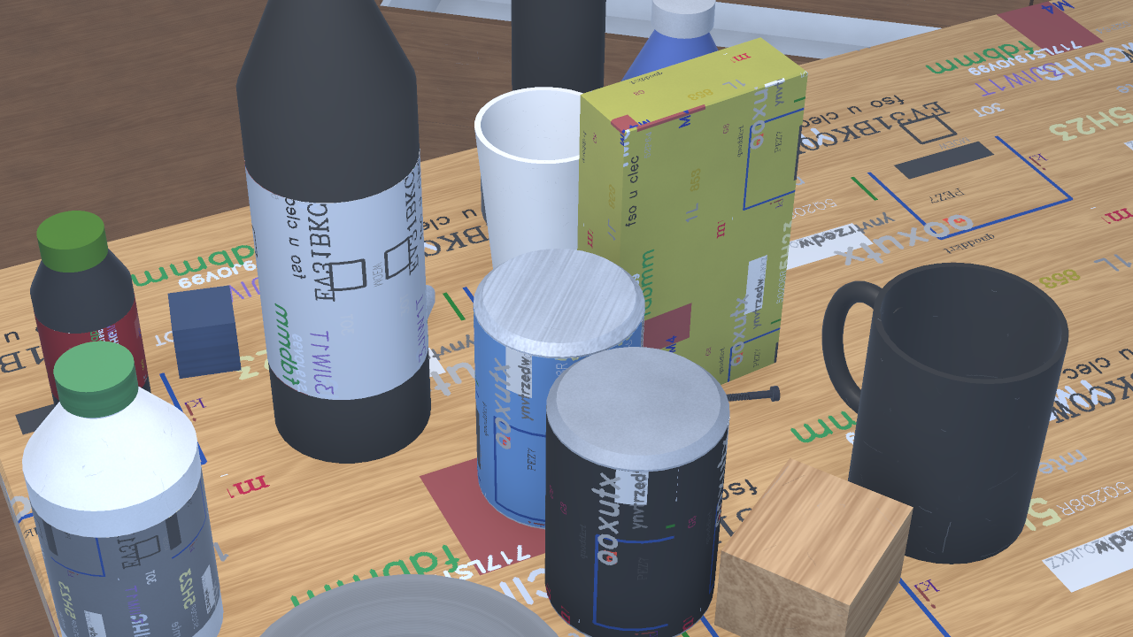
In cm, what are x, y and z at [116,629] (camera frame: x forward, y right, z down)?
(74.5, -18.2, 12.6)

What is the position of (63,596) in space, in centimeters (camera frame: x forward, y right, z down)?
(74.5, -20.3, 11.2)

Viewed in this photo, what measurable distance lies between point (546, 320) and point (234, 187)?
1818 millimetres

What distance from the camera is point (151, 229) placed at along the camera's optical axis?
245.4cm

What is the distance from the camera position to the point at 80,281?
837 mm

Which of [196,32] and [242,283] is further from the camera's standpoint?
[196,32]

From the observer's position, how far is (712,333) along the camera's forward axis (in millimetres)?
890

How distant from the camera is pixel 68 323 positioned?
2.763ft

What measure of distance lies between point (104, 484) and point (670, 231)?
0.911 feet

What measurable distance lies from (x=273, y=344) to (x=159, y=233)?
19.7cm

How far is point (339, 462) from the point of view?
2.853 ft

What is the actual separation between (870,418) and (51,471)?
345 millimetres

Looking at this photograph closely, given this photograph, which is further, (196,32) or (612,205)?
(196,32)

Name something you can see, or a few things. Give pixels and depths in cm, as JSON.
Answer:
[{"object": "can", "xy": [634, 492], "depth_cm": 72.3}, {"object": "box", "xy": [698, 198], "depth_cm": 83.1}]

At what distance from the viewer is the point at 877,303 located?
798 mm

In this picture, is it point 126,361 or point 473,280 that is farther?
point 473,280

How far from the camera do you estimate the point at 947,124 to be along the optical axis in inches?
43.53

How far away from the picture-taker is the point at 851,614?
751 mm
